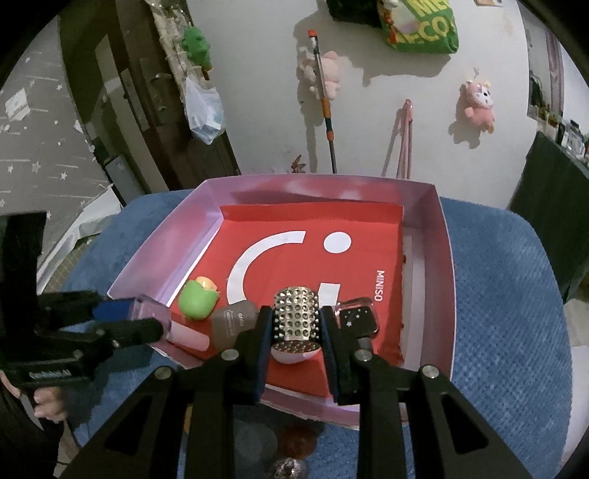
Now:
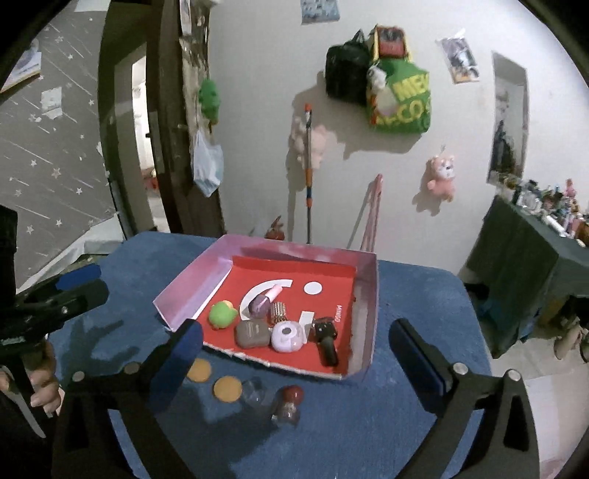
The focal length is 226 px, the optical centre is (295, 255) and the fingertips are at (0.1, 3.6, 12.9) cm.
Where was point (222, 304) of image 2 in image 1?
[196, 282]
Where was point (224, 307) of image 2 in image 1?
[197, 287]
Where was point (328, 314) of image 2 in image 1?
[362, 290]
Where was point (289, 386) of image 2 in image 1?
[296, 425]
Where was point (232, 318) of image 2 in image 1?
[211, 303]
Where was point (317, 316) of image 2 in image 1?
[346, 294]
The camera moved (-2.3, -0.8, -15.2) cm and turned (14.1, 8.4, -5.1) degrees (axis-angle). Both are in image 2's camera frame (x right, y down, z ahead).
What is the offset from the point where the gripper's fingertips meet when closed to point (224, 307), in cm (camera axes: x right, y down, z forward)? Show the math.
Same point in image 1: (197, 287)
Lens distortion: small
Corrected for the turn = (197, 287) rotated by (-14.1, -8.4, 5.1) degrees = (140, 340)
Parallax in x = 140 - 224 = -84 px
Pixels from centre = 140 - 295 = -155 px
Depth = (focal length * move right - pixels from centre * move ahead) / parallax = (226 * (-2.3) - (-155) * (-15.2)) / (-84) = (-519.8 - 2356) / (-84) = -2875.8 / (-84) = 34.2 cm
Right of the camera ~ -11.4 cm
Down from the camera ~ 8.3 cm
From the fingertips = (right, down, depth) - fingertips = (-11.4, 8.3, 34.2) - (0.1, 3.6, 12.9) = (-11.5, 4.7, 21.3) cm
Between the fingers? no
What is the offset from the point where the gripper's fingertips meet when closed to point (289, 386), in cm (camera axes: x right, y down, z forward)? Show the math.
Same point in image 1: (296, 425)
Lens distortion: too large to triangulate
Depth ~ 24.2 cm
Right of the camera ~ -0.7 cm
Down from the camera ~ 15.9 cm
From the fingertips = (right, down, depth) - fingertips = (-0.7, 15.9, 24.2) - (0.1, 3.6, 12.9) = (-0.8, 12.3, 11.3) cm
Between the fingers? no
